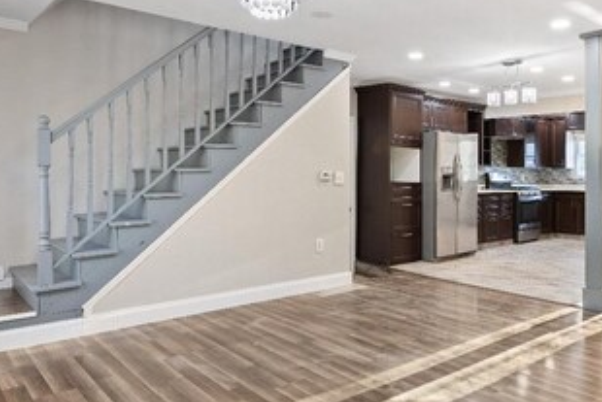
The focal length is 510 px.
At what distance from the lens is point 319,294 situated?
17.1ft

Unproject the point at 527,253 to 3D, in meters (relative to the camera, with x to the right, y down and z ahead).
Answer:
(3.37, 0.77, 7.17)

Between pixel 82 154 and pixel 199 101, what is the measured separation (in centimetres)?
115

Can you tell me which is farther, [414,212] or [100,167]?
[414,212]

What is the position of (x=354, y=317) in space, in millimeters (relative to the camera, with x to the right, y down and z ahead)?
(485, 957, 4325)

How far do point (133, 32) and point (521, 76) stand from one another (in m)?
4.65

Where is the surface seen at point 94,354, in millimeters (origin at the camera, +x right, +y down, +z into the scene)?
(-1290, 984, 3722)

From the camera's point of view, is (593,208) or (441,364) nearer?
(441,364)

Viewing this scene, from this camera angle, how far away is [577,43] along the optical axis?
178 inches

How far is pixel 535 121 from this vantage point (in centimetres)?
896

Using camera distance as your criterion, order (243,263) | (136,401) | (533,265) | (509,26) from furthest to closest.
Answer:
(533,265), (243,263), (509,26), (136,401)

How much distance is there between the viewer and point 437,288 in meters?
5.28

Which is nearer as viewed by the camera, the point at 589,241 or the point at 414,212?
the point at 589,241

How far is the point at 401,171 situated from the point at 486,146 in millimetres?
3308

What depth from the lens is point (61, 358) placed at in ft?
12.1

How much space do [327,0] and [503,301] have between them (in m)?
3.08

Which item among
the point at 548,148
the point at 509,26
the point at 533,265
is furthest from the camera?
the point at 548,148

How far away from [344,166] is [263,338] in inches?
90.9

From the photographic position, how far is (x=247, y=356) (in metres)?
3.53

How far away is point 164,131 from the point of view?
16.5ft

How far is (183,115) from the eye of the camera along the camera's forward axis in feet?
17.6

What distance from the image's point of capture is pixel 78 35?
501cm

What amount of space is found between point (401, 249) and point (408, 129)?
163cm
